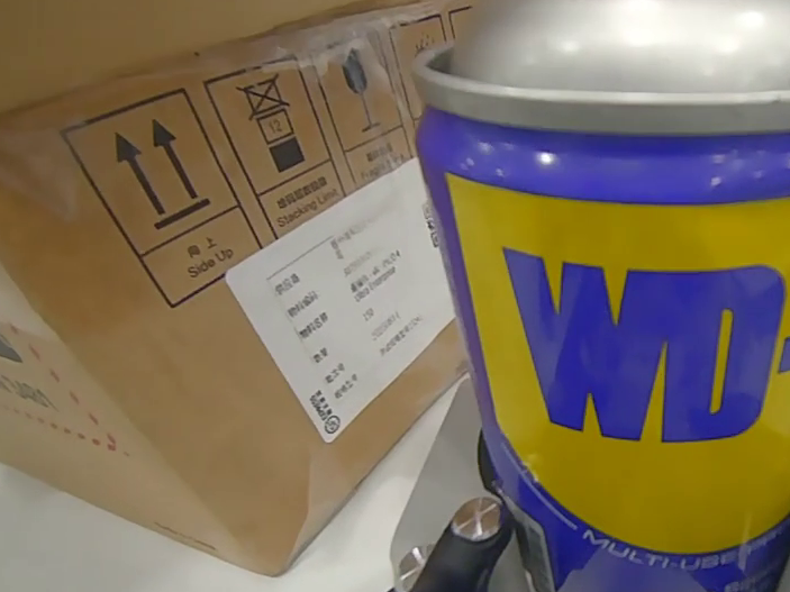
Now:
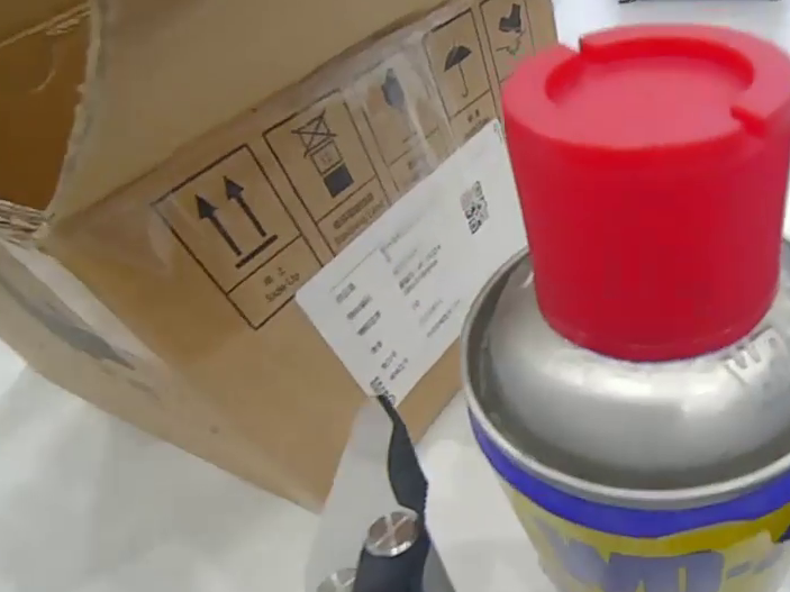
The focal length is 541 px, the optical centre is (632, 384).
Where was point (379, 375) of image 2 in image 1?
[322, 390]
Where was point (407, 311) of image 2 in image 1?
[358, 320]
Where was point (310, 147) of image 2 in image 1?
[258, 111]
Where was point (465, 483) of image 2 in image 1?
hidden
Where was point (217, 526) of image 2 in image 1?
[109, 584]
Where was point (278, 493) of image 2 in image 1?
[187, 541]
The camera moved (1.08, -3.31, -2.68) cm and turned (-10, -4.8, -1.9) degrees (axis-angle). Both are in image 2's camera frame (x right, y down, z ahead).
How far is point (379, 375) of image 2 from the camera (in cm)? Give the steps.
Match in image 1: (322, 390)
Lens distortion: small
Corrected for the turn = (322, 390) rotated by (10, 4.8, 1.9) degrees = (377, 287)
Disparity in y = 287 − 375 = -88 px
Pixels from centre = 287 − 384 = -97 px
Depth = (focal length × move down − pixels from centre × move ahead) ÷ disparity = (541 × (-3.31) − (-97) × (-2.68)) ÷ (-88) = (-1790.71 − 259.96) ÷ (-88) = -2050.67 ÷ (-88) = 23.3 cm
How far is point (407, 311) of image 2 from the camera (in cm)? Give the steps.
Match in image 1: (358, 320)
Lens distortion: small
Corrected for the turn = (358, 320) rotated by (10, 4.8, 1.9) degrees = (408, 217)
Disparity in y = 217 − 311 = -94 px
Pixels from centre = 217 − 384 = -167 px
Depth = (focal length × move down − pixels from centre × move ahead) ÷ disparity = (541 × (-3.31) − (-167) × (-2.68)) ÷ (-94) = (-1790.71 − 447.56) ÷ (-94) = -2238.27 ÷ (-94) = 23.8 cm
